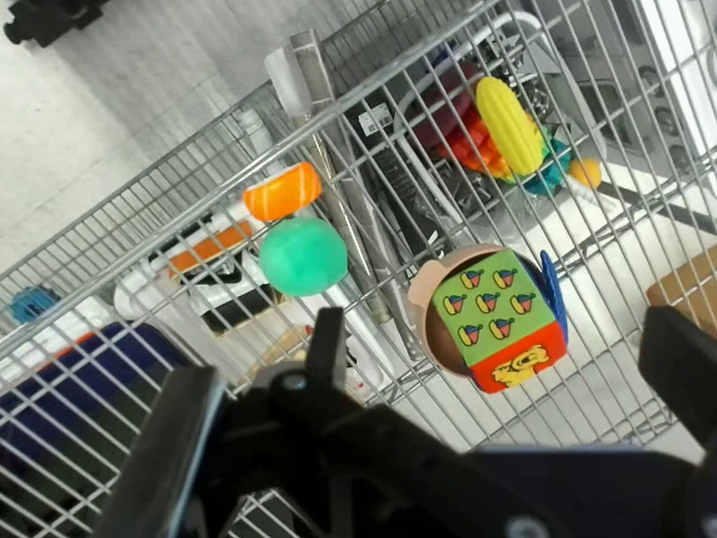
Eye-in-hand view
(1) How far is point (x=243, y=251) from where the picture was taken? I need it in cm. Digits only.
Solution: 84.3
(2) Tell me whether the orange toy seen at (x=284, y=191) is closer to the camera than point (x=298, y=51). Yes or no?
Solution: yes
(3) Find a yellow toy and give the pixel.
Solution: (x=508, y=126)
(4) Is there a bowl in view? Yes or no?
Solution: yes
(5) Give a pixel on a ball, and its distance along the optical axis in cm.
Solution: (x=302, y=255), 40.9 cm
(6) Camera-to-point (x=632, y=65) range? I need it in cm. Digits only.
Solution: 85.3
